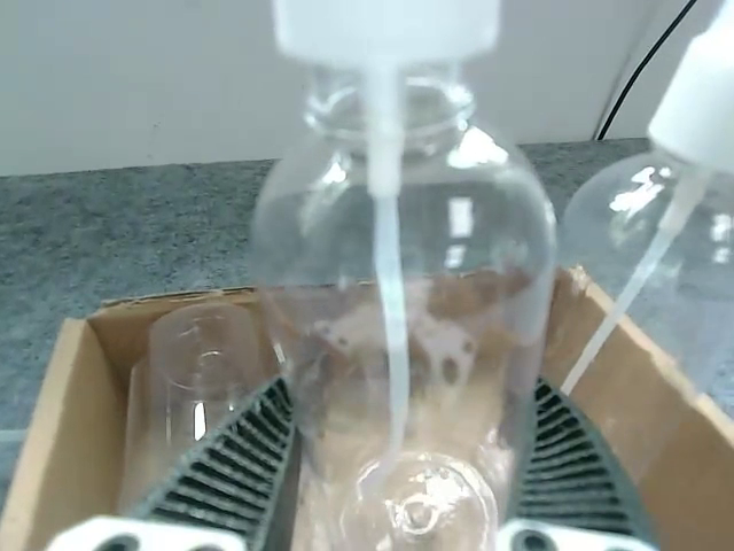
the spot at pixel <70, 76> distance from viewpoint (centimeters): 41
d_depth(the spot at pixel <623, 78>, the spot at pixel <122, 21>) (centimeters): 8
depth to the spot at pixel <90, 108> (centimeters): 43
